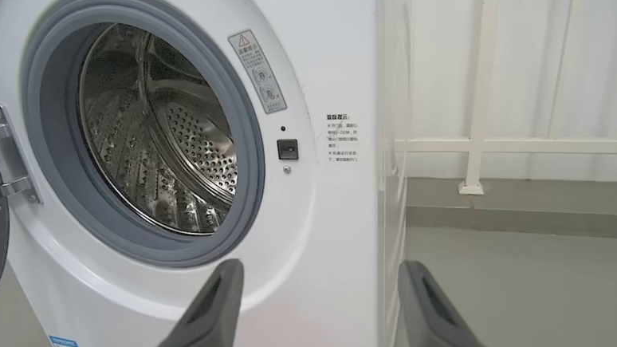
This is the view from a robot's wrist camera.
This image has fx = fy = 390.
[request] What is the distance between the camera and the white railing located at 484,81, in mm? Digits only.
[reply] 1067
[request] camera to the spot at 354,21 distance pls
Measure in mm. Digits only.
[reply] 342
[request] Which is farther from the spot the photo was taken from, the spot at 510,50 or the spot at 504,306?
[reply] spot at 510,50
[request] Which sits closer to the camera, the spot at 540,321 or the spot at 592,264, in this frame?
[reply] spot at 540,321
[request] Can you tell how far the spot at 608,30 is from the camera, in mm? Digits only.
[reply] 1038
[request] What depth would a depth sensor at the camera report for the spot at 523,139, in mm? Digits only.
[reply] 1127
